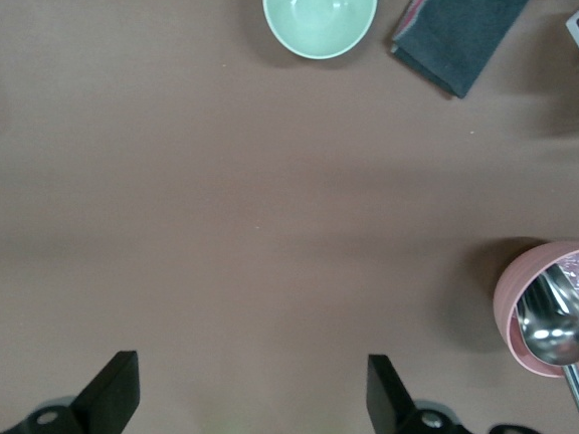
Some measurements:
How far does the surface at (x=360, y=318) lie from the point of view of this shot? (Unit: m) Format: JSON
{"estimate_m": 0.599}
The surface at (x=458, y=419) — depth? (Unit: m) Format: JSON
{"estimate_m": 0.679}
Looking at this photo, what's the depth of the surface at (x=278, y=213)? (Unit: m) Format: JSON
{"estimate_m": 0.536}
